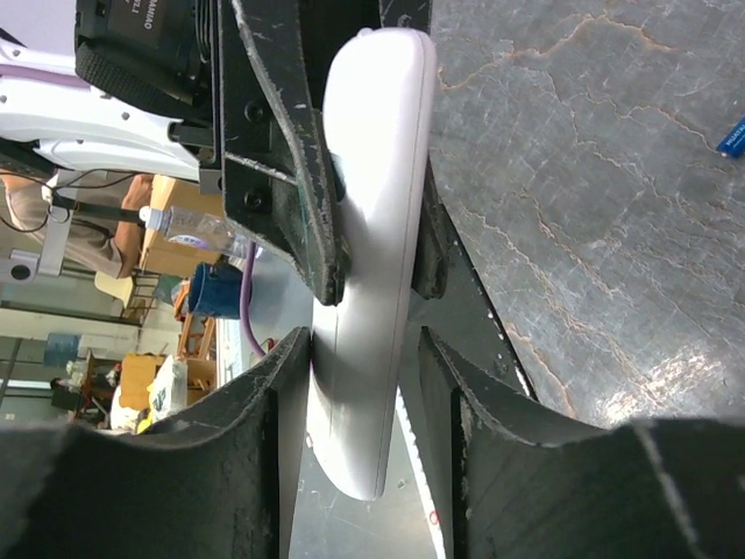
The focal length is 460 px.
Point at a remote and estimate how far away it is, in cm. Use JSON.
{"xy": [373, 176], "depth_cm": 10.9}
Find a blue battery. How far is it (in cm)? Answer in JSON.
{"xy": [732, 136], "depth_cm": 21.9}
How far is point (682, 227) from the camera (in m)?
0.238
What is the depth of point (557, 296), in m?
0.293
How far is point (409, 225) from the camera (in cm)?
11.2
